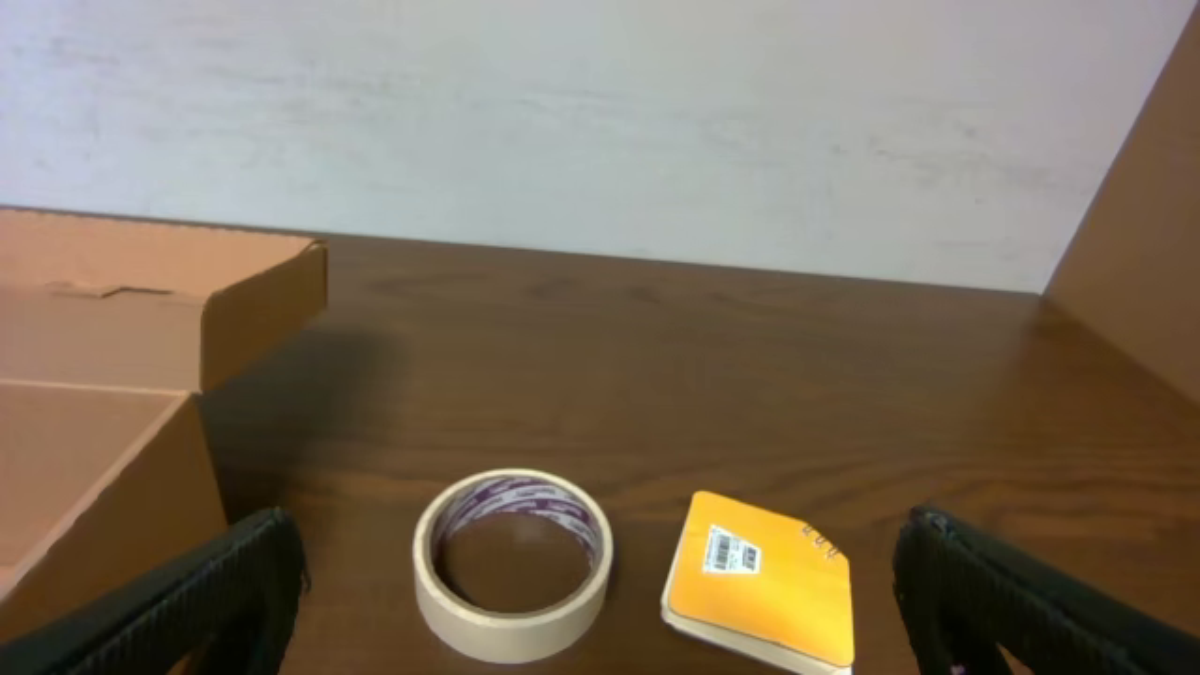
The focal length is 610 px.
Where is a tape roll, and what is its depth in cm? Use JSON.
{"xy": [494, 636], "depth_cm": 24.1}
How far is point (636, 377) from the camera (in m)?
0.442
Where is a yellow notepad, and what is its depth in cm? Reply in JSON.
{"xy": [756, 593], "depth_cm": 27.3}
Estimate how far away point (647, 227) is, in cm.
61.4
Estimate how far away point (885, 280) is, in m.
0.654
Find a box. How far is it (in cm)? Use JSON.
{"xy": [89, 274], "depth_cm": 31.9}
